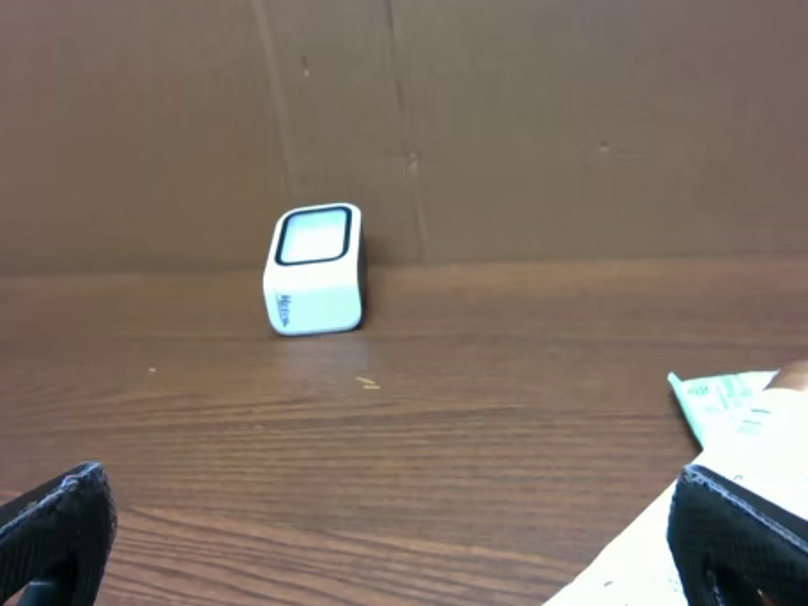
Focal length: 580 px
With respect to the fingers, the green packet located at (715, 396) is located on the right.
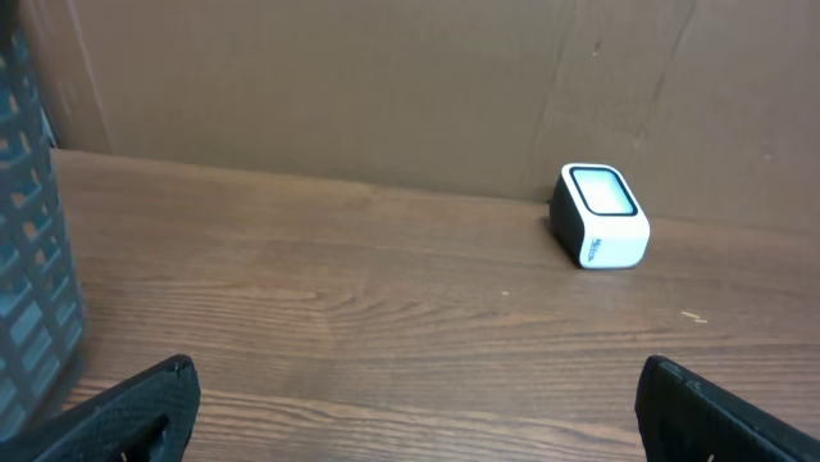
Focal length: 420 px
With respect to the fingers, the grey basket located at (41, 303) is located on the left.
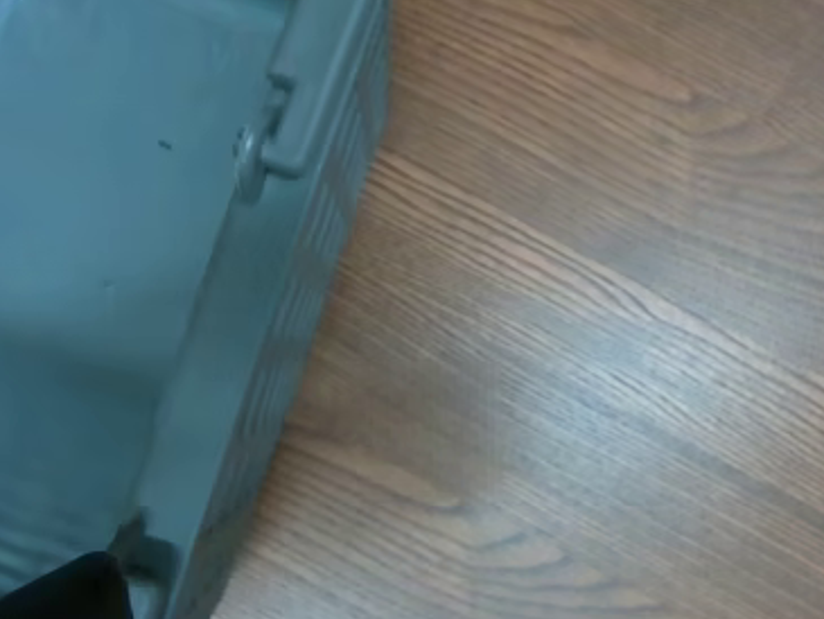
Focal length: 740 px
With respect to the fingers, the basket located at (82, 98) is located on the left.
